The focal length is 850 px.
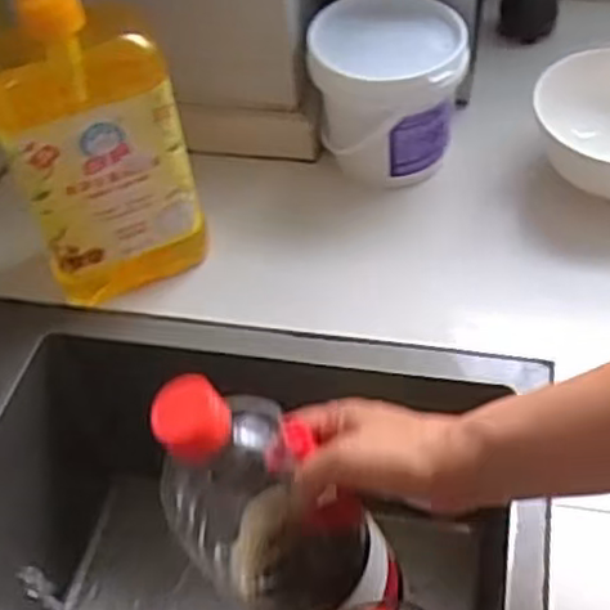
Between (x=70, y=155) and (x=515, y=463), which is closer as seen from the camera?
(x=515, y=463)

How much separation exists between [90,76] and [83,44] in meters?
0.036

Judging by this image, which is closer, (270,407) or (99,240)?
(270,407)

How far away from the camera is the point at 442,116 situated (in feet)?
2.204

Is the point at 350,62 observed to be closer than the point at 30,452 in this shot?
Yes

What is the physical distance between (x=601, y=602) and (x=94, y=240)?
1.329ft

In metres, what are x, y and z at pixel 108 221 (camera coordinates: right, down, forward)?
(-0.136, -0.060, 0.615)

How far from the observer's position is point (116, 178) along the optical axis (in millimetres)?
589

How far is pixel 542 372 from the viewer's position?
598 mm

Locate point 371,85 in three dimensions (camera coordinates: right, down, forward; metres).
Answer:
(0.049, -0.165, 0.624)

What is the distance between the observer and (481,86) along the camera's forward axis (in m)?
0.836

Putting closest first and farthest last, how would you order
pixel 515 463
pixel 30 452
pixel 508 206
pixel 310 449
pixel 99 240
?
pixel 515 463 < pixel 310 449 < pixel 99 240 < pixel 30 452 < pixel 508 206

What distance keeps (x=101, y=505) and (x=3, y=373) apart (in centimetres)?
18.8

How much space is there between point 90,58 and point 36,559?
16.43 inches

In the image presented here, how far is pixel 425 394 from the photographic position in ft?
2.003

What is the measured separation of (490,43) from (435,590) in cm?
51.1

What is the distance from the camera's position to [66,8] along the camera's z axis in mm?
517

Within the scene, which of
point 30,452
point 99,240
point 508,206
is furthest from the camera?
point 508,206

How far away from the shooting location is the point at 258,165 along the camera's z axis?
762 mm

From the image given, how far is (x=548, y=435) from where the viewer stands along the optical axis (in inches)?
17.10

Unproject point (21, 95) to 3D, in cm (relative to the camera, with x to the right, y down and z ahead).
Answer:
(-17.8, -13.3, 54.7)

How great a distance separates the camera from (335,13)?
0.676m

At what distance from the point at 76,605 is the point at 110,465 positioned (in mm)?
112
